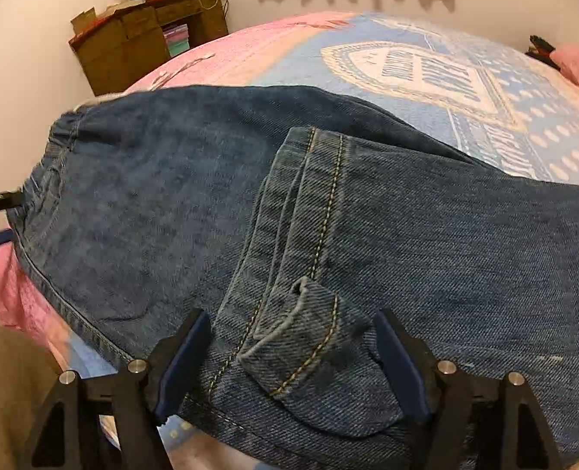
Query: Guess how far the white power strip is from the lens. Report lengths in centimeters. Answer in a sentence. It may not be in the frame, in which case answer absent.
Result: absent
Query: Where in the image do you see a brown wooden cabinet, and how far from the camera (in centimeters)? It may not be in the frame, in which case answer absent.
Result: (127, 48), 104.9 centimeters
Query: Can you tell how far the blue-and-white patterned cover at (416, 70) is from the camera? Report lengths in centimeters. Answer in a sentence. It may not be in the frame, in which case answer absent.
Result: Its depth is about 32.8 centimeters.
